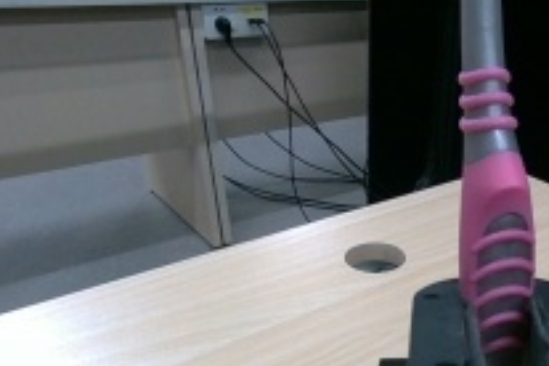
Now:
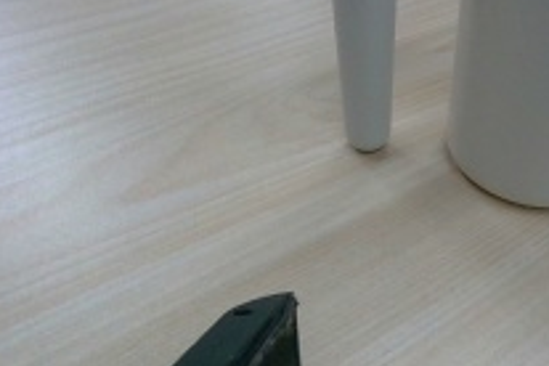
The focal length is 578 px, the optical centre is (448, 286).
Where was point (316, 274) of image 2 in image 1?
out of view
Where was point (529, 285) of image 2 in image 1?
out of view
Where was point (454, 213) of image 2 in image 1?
out of view
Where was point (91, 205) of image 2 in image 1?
out of view
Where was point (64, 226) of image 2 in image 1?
out of view
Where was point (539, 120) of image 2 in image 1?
out of view
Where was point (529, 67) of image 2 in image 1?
out of view
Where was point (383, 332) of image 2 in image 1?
out of view
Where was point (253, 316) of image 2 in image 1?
on the gripper
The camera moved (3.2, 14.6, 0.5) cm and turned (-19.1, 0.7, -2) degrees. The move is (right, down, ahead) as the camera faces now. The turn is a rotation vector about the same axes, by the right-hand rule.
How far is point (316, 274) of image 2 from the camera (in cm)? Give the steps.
Match in image 1: out of view, so can't triangulate
Depth by eye ~ 18.4 cm
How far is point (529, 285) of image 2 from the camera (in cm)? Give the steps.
Match in image 1: out of view, so can't triangulate
Depth by eye ~ 19.1 cm
